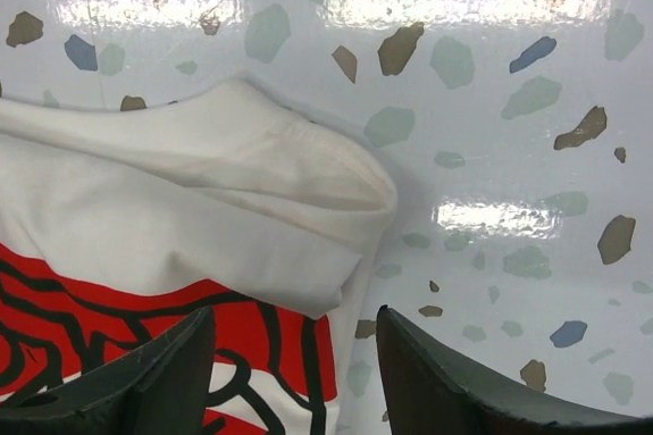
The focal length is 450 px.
**Question:** If I wanted my jaws lined up with the cloth seen at (83, 228), how far would I slide sideways? In centimeters, please. Roughly is fine. Count right as positive.
**Answer:** -8

**Question:** would 2 cm of forward travel leave the gripper short of the cloth seen at (83, 228)
True or false?
**Answer:** True.

